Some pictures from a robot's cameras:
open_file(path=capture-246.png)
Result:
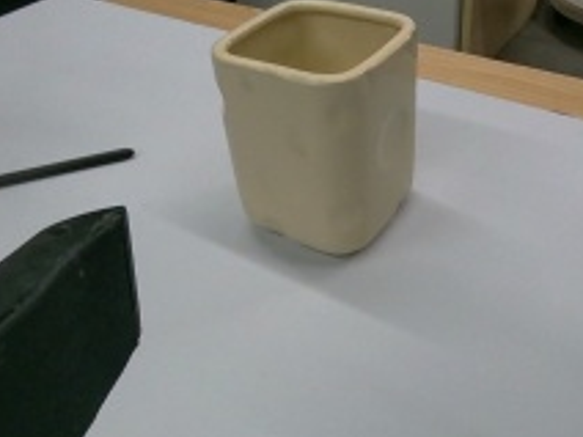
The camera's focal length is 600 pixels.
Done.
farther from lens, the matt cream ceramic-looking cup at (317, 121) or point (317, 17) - Point (317, 17)
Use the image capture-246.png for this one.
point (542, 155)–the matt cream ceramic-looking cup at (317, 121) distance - 0.18m
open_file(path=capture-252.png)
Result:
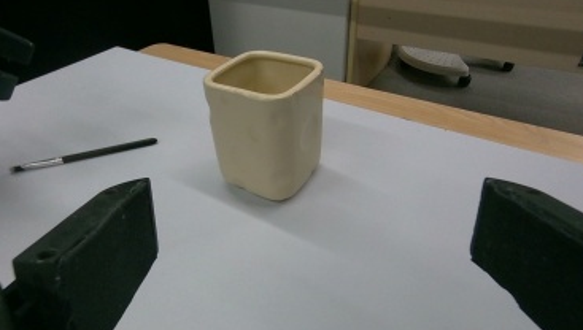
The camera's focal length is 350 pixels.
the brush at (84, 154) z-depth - 0.37m
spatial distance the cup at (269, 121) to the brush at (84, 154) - 0.24m
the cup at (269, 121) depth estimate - 0.25m
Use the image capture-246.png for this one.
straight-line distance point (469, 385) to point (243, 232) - 0.15m
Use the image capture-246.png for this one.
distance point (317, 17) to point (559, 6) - 1.73m
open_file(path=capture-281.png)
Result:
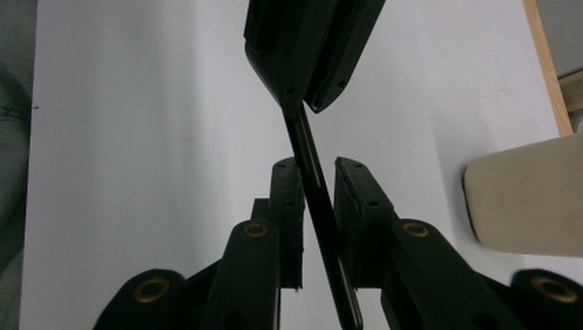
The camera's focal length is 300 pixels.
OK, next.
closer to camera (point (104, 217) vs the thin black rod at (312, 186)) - The thin black rod at (312, 186)
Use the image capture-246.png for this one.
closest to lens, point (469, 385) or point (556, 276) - Point (469, 385)
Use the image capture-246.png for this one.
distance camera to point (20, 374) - 0.07m
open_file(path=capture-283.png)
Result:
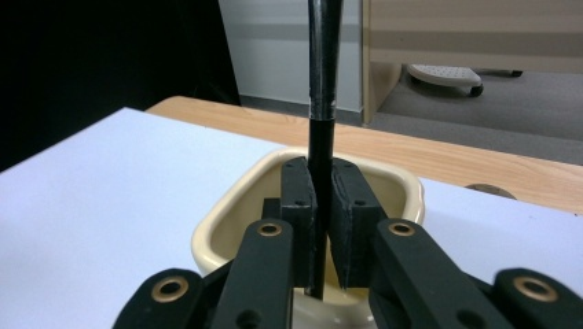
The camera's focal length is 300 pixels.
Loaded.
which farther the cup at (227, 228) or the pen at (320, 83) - The cup
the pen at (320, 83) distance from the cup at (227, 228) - 0.08m
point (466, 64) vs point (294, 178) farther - Point (466, 64)
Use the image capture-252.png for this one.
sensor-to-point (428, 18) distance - 1.31m
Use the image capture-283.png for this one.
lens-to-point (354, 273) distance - 0.08m
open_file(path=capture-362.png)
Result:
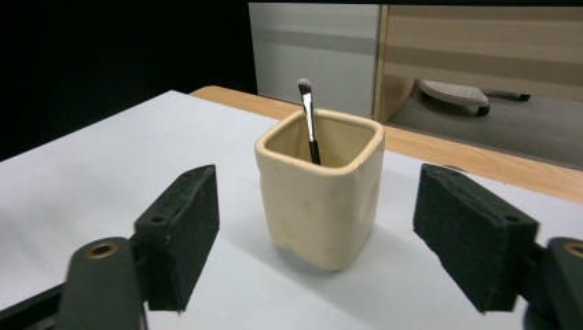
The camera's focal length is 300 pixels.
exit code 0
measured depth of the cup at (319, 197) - 0.20m
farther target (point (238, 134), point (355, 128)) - Point (238, 134)
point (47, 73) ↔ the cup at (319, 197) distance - 1.22m
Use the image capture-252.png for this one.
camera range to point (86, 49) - 1.28m
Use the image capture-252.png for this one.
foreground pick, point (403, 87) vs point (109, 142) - Point (109, 142)
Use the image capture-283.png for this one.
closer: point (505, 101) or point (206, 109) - Point (206, 109)
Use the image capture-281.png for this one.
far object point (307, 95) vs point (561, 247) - Point (561, 247)
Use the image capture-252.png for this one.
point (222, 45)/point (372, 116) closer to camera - Point (372, 116)
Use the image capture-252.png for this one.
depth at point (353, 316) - 0.23m
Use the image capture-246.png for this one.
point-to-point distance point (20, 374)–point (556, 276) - 0.27m
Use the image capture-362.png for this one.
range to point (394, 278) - 0.24m
